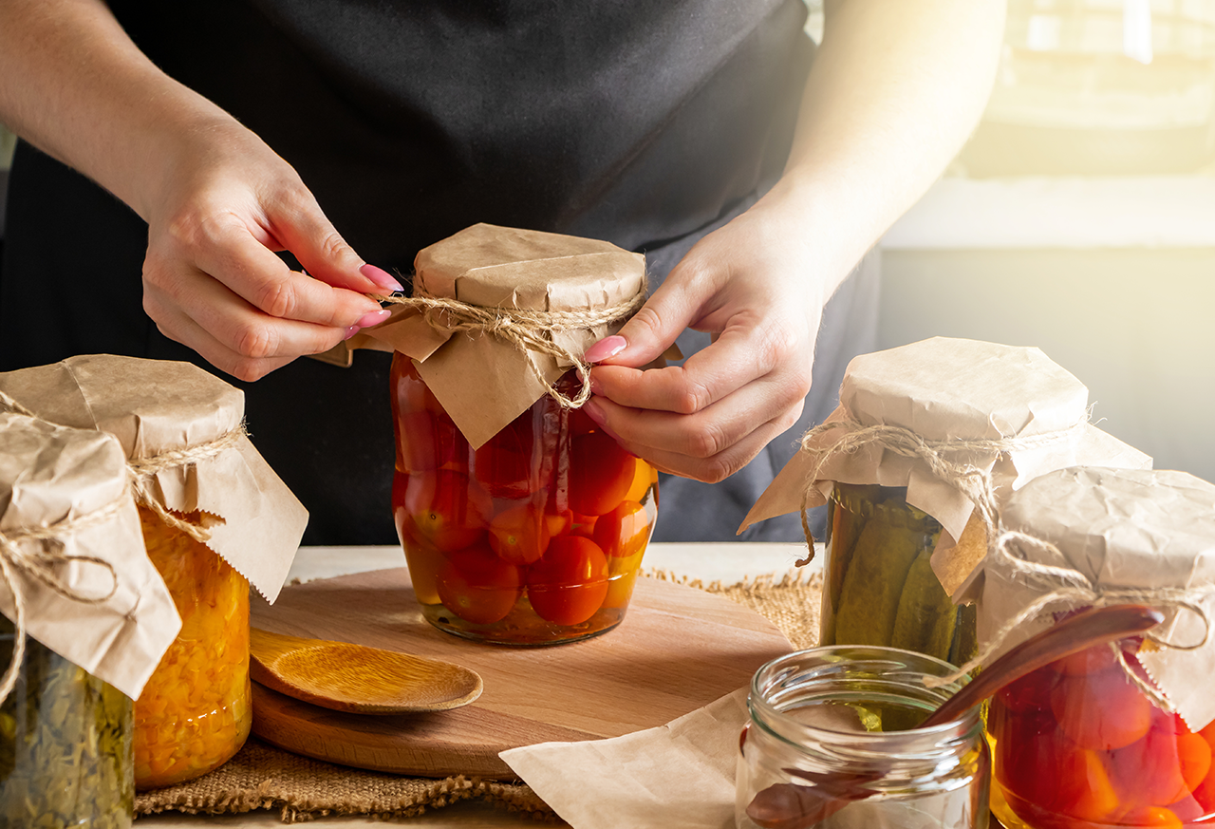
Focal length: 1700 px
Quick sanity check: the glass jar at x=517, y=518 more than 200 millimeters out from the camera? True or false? True.
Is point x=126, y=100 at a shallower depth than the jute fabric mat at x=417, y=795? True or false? False.
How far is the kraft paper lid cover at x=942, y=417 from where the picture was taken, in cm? 50.9 centimeters.
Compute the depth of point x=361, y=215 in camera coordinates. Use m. 0.741 meters.
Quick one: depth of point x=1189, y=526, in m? 0.452 meters.
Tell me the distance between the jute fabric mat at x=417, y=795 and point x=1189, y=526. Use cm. 23.8 centimeters.
